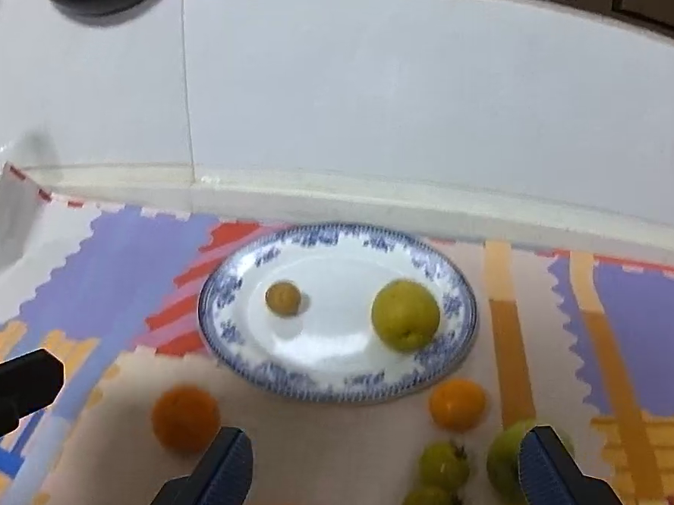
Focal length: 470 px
If this photo were placed immediately to the right of another photo, would the larger orange @ (184, 418) be closer to the join than to this photo's outer edge?
(A) no
(B) yes
=> (B) yes
If the small brownish fruit @ (283, 299) were pushed directly away from the small orange @ (458, 403), would it move to the right or left in the image?
(A) right
(B) left
=> (B) left
If an ultrasonic sensor beside the lens pinged both, which echo would return last: the green apple @ (505, 460) or the small brownish fruit @ (283, 299)?
(A) the green apple
(B) the small brownish fruit
=> (B) the small brownish fruit
After releasing the green apple @ (505, 460), which way in the camera image should the wrist move to get to the larger orange @ (184, 418), right or left?
(A) right
(B) left
=> (B) left
If the image were rotated 90 degrees clockwise, would the small orange @ (458, 403) be above or below the small brownish fruit @ (283, 299)?
(A) above
(B) below
=> (B) below
Which of the small brownish fruit @ (283, 299) or the larger orange @ (184, 418) survives longer if the picture is cropped upward from its bottom?
(A) the small brownish fruit
(B) the larger orange
=> (A) the small brownish fruit
